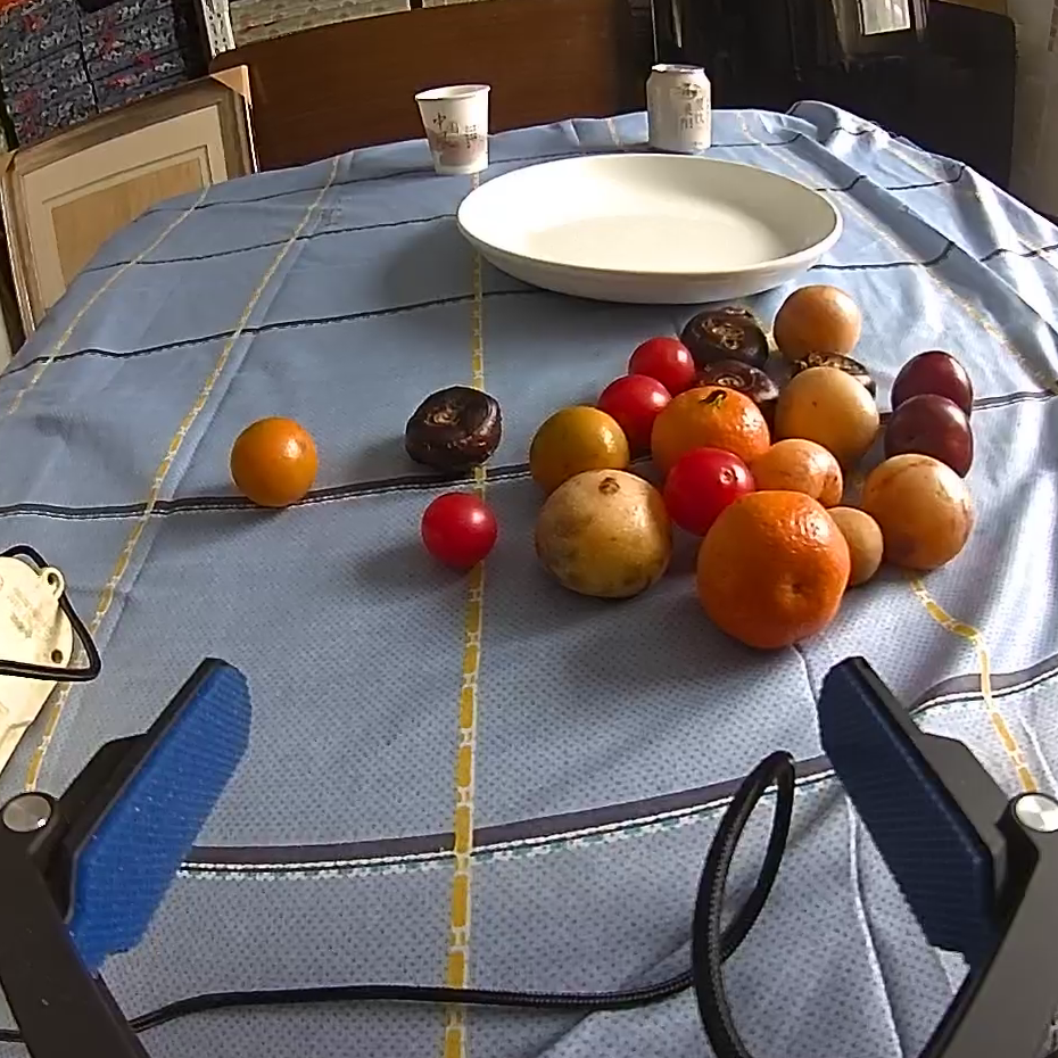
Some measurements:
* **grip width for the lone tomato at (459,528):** 2.7 centimetres
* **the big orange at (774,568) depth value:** 18.6 centimetres
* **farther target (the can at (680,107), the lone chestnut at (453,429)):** the can
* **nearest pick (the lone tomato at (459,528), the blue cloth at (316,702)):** the blue cloth
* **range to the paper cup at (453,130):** 61.4 centimetres
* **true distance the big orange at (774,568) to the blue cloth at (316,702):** 14.3 centimetres
